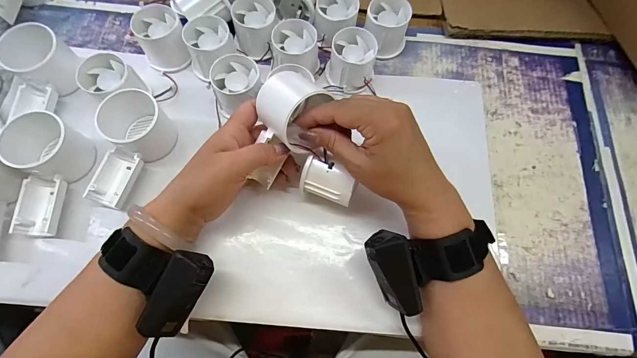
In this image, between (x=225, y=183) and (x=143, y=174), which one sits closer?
(x=225, y=183)

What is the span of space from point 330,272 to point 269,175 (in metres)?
0.115

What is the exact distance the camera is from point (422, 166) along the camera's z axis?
0.838 ft

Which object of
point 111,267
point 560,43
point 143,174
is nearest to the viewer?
point 111,267

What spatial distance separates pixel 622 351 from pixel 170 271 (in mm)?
420

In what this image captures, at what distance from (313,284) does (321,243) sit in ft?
0.137

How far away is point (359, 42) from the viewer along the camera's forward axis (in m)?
0.373

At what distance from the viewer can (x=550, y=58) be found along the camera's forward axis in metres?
0.418

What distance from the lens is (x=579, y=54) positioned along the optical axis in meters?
0.420

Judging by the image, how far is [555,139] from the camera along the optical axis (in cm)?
38.0

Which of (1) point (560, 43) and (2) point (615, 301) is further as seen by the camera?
(1) point (560, 43)

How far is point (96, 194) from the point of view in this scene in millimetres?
322

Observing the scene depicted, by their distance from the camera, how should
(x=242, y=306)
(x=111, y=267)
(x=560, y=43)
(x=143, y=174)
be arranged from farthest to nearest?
(x=560, y=43)
(x=143, y=174)
(x=242, y=306)
(x=111, y=267)

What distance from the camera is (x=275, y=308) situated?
30.7 cm

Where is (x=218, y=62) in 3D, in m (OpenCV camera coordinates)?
(-0.107, -0.125, 0.347)

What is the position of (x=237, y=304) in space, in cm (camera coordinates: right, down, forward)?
(-7.8, 11.9, 30.8)

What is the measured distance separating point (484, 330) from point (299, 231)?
7.21 inches

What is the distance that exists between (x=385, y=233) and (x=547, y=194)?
8.46 inches

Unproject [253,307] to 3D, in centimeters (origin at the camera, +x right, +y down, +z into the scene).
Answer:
(-6.2, 12.2, 30.8)

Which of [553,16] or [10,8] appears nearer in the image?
[10,8]

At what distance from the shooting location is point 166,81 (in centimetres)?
38.9

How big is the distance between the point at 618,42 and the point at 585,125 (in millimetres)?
132

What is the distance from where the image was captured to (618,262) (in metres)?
0.336
